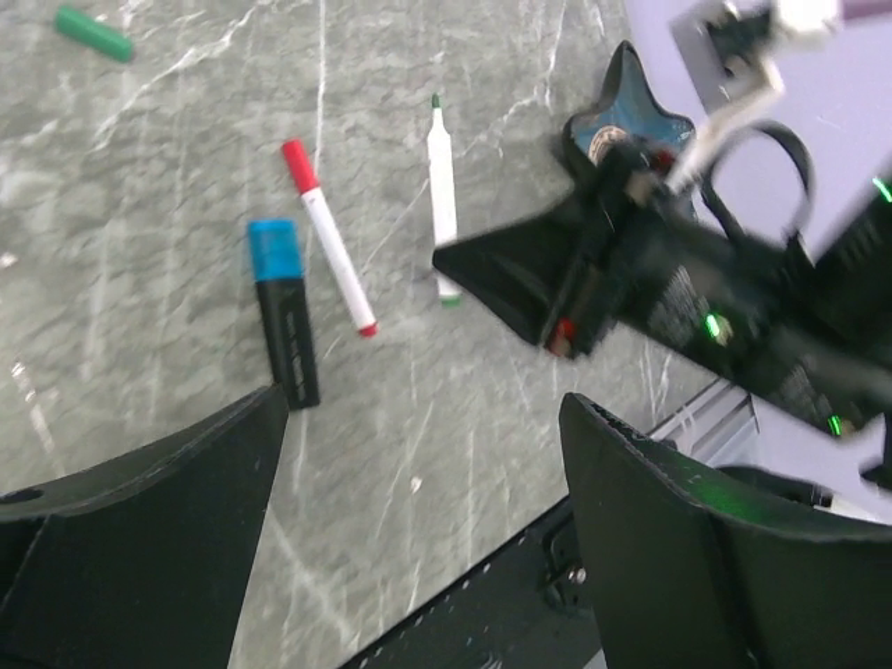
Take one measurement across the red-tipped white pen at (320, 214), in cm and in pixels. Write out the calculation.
Real size: about 12.2 cm
Edge pixels: (289, 141), (371, 334)
Size in pixels = sqrt((371 - 289)^2 + (334 - 141)^2) = 210 px
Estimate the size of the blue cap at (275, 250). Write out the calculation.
Real size: about 3.2 cm
Edge pixels: (271, 221), (279, 279)
Size in pixels = sqrt((279 - 271)^2 + (279 - 221)^2) = 59 px
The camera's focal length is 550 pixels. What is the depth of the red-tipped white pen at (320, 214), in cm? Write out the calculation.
Distance = focal length * real size / size in pixels = 550 * 12.2 / 210 = 32.0 cm
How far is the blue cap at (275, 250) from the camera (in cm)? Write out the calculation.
Distance = focal length * real size / size in pixels = 550 * 3.2 / 59 = 29.8 cm
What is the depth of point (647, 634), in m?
0.085
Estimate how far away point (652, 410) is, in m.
0.532
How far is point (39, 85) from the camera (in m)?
0.248
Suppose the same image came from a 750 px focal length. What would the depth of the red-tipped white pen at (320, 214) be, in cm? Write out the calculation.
Distance = focal length * real size / size in pixels = 750 * 12.2 / 210 = 43.6 cm
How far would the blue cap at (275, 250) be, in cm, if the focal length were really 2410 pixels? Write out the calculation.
Distance = focal length * real size / size in pixels = 2410 * 3.2 / 59 = 130.7 cm
